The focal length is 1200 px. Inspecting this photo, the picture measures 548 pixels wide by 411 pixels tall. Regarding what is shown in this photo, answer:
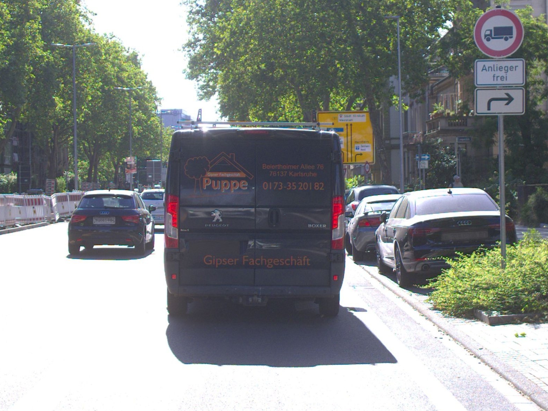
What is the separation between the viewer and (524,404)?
330 inches

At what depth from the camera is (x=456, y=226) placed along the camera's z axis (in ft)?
56.2

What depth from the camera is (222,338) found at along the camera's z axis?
12134mm

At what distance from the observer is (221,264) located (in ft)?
42.0

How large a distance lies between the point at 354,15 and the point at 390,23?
7.24 feet

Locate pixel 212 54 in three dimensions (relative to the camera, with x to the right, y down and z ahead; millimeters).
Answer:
(-3706, -9118, 72663)

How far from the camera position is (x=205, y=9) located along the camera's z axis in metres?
72.4

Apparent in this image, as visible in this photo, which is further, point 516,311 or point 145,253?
point 145,253

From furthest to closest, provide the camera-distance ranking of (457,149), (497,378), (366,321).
(457,149) → (366,321) → (497,378)

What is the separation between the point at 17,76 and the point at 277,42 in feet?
92.4

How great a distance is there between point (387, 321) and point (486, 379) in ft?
13.9

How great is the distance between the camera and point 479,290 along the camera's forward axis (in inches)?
552

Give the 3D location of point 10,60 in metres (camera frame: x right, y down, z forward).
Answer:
(-15.04, -8.21, 68.09)

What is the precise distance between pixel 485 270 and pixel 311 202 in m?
3.43

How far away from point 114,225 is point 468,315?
13.2 m

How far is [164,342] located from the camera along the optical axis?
11.8 m

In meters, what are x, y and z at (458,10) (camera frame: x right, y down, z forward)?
(8.47, -8.86, 54.81)

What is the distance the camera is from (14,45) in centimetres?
6845

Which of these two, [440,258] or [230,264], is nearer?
[230,264]

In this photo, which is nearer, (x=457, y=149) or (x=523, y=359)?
(x=523, y=359)

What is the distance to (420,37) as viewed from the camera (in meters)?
50.5

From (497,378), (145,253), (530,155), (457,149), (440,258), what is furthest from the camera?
(457,149)

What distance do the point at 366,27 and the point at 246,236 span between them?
1728 inches
